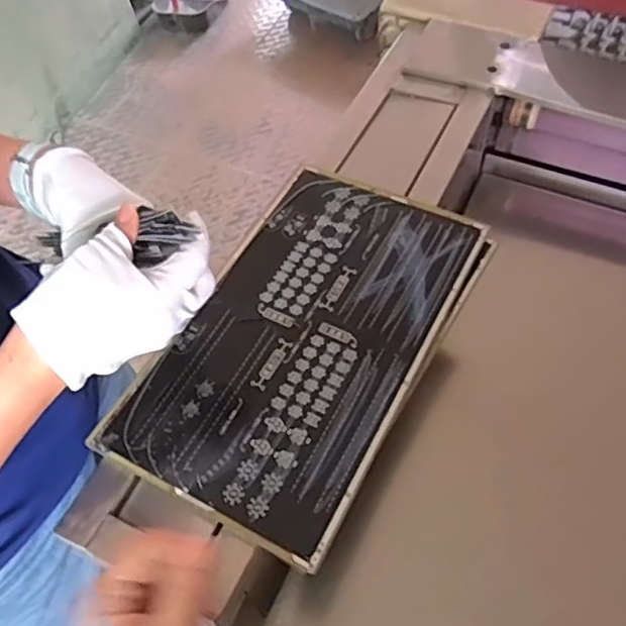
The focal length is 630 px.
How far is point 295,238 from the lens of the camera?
59.3 cm

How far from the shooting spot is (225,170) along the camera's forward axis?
2124mm

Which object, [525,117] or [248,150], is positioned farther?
[248,150]

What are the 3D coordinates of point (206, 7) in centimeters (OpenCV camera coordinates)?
(-43.7, -125.4, 260.0)

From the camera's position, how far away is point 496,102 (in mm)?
740

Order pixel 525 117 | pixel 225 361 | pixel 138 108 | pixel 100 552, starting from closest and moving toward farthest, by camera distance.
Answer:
pixel 100 552 → pixel 225 361 → pixel 525 117 → pixel 138 108

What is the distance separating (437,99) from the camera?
0.716 m

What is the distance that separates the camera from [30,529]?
1.865 ft

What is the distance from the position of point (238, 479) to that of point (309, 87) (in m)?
2.039

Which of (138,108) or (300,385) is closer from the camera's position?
(300,385)

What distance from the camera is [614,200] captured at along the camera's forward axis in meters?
0.760

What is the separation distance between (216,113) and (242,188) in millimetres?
380

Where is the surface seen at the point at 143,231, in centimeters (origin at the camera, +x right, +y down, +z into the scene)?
(-11.1, -5.3, 41.6)

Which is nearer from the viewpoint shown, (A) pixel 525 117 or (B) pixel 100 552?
(B) pixel 100 552

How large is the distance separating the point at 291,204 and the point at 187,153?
1.693 metres

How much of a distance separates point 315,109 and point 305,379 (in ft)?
6.011

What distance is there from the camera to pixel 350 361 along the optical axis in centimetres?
51.2

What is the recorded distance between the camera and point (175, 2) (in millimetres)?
2539

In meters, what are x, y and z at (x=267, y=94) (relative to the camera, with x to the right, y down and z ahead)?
(-0.165, -0.785, 2.274)

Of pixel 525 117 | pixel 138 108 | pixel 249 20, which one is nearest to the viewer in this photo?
pixel 525 117

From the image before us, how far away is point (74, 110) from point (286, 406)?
2222mm

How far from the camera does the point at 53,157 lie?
0.476 m

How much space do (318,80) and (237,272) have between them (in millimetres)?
1893
